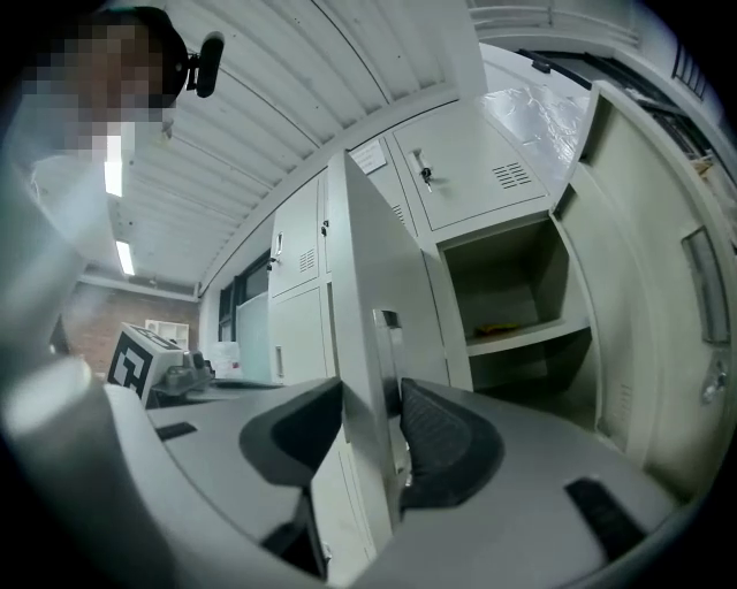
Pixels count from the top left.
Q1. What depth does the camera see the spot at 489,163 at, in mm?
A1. It's 289 mm away.

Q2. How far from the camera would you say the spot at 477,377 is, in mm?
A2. Somewhere near 574 mm.

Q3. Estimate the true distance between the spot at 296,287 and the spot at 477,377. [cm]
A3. Roughly 73.5 cm.

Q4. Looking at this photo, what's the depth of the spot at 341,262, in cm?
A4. Roughly 11.1 cm.

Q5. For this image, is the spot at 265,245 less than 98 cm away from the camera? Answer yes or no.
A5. No

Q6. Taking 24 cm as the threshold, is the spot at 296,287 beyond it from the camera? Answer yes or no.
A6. Yes

